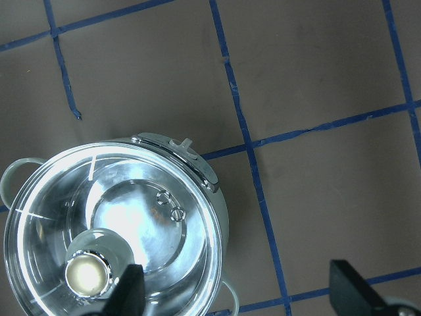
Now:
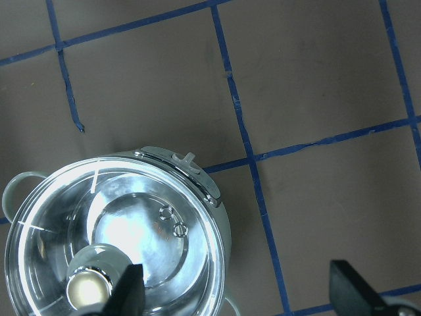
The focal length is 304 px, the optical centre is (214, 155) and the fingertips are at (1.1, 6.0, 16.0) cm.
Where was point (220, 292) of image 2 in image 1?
[218, 276]
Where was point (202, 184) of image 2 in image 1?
[200, 169]
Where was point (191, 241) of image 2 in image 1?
[189, 227]
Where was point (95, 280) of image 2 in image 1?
[93, 264]
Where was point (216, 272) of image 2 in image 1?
[214, 256]
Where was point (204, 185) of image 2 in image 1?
[202, 171]
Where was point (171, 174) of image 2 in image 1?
[168, 160]
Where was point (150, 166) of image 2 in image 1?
[147, 152]
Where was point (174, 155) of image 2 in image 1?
[171, 141]
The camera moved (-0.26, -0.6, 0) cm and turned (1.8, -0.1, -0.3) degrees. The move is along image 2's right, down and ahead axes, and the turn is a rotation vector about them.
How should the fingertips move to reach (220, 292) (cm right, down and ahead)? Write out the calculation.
In image 1: (218, 276)
Lens distortion: small
Corrected for the turn = (218, 276) rotated by (-1.8, 0.1, 0.3) degrees = (218, 287)
Disparity in y = 287 - 292 = -5 px, too small to triangulate
Depth ≈ 32.9 cm
Right of the camera = (x - centre x) × depth / focal length = (220 - 214) × 32.9 / 304 = 0.6 cm
Down from the camera = (y - centre y) × depth / focal length = (292 - 155) × 32.9 / 304 = 14.8 cm
From the fingertips = (right, down, depth) - fingertips = (0.6, 14.8, 32.9) - (1.1, 6.0, 16.0) = (-0.5, 8.8, 16.9) cm
Is that point where the fingertips would close? no
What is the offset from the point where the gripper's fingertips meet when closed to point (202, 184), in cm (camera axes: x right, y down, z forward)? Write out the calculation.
In image 1: (200, 169)
Lens distortion: small
Corrected for the turn = (200, 169) rotated by (-1.8, 0.1, 0.3) degrees = (200, 179)
Disparity in y = 179 - 184 = -5 px, too small to triangulate
Depth ≈ 36.2 cm
Right of the camera ≈ -1.4 cm
Down from the camera ≈ 3.3 cm
From the fingertips = (right, down, depth) - fingertips = (-1.4, 3.3, 36.2) - (1.1, 6.0, 16.0) = (-2.5, -2.7, 20.2) cm
Is that point where the fingertips would close? no
